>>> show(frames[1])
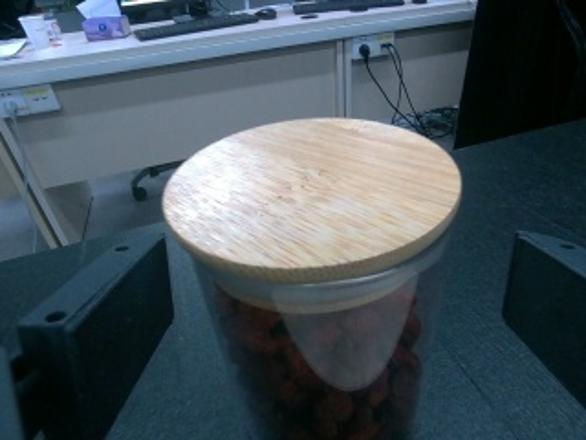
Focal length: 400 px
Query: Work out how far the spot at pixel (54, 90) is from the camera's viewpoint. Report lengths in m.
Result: 1.27
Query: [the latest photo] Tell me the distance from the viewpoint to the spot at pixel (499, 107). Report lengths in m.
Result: 1.27
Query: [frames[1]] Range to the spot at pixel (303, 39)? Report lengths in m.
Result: 1.37
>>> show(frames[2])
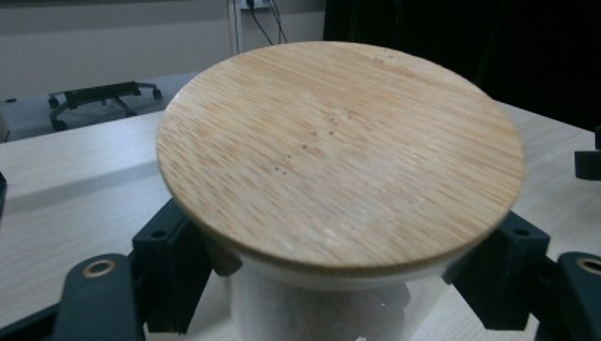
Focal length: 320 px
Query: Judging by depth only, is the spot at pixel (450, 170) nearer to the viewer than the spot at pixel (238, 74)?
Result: Yes
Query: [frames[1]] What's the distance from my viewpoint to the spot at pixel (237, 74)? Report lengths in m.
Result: 1.42
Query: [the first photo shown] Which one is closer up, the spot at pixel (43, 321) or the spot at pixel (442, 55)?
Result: spot at pixel (43, 321)
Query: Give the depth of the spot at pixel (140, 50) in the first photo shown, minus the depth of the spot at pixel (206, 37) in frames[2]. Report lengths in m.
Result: -0.24
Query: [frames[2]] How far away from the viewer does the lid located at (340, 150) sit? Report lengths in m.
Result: 0.07
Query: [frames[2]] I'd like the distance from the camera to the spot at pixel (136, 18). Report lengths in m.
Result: 1.33
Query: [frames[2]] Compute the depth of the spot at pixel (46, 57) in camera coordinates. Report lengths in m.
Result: 1.24
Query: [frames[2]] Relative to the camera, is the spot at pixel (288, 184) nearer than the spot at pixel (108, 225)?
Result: Yes
